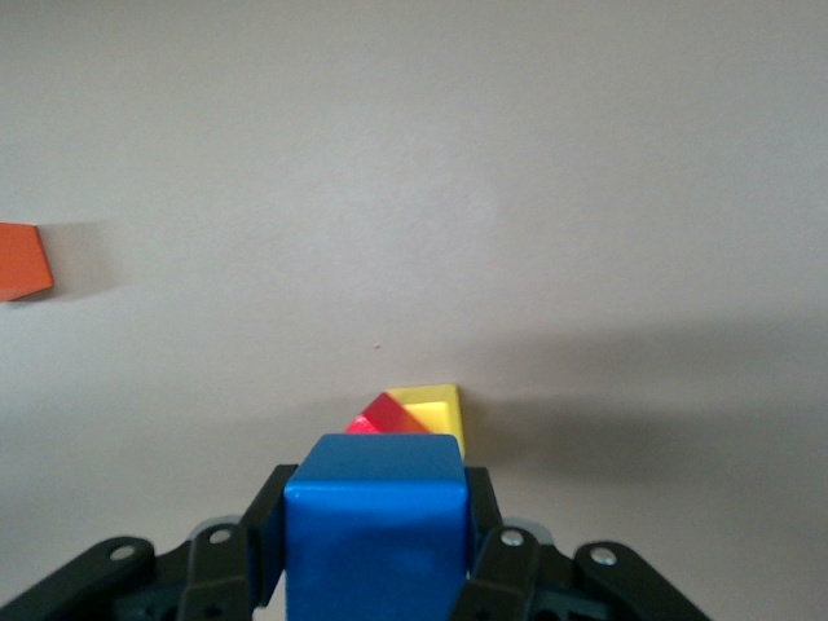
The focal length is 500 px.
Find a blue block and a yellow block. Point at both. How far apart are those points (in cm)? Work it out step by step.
Blue block: at (375, 503), depth ≈ 12.9 cm
Yellow block: at (432, 404), depth ≈ 29.8 cm
Gap across the image ≈ 2.1 cm
Depth gap = 29.8 - 12.9 = 16.9 cm
Straight-line distance = √(gap across the image² + depth gap²) = √(2.1² + 16.9²) = 17.0 cm
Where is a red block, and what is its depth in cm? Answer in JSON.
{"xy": [383, 417], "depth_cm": 27.3}
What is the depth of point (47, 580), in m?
0.100
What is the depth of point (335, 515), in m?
0.129
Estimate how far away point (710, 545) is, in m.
0.312
